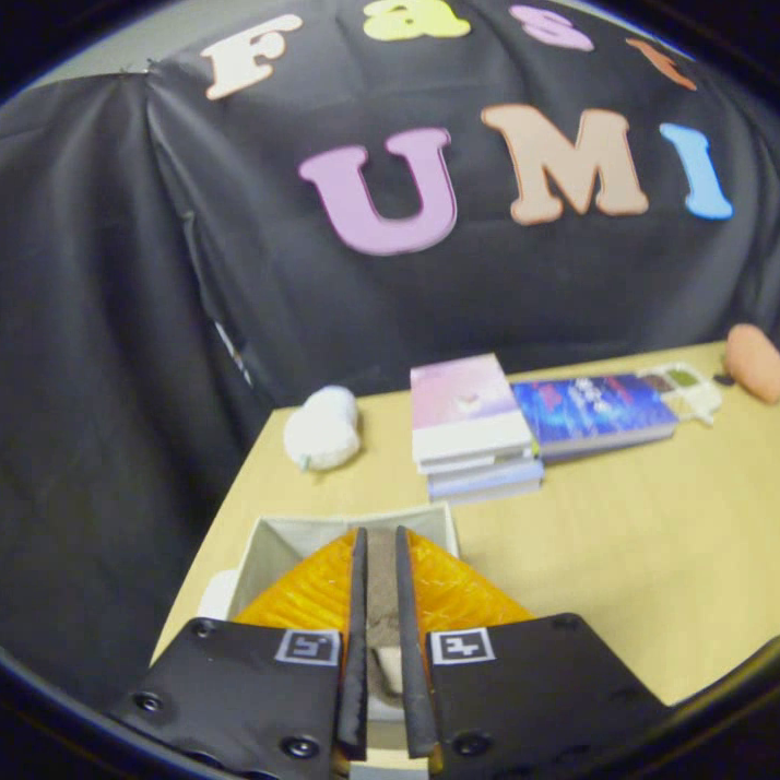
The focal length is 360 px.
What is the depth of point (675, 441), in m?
0.437
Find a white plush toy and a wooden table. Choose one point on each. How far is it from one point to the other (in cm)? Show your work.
White plush toy: pixel (322, 427), depth ≈ 57.4 cm
Wooden table: pixel (665, 539), depth ≈ 31.7 cm
Difference in the image plane ≈ 47.9 cm
Depth difference = 57.4 - 31.7 = 25.7 cm
Total distance = sqrt(difference in the image plane^2 + depth difference^2) = sqrt(47.9^2 + 25.7^2) = 54.4 cm
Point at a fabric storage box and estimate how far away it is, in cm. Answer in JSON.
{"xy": [294, 534], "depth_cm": 32.7}
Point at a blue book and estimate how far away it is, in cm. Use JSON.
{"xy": [594, 412], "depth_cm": 48.7}
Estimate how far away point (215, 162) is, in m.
0.569
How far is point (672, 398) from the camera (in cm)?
51.1
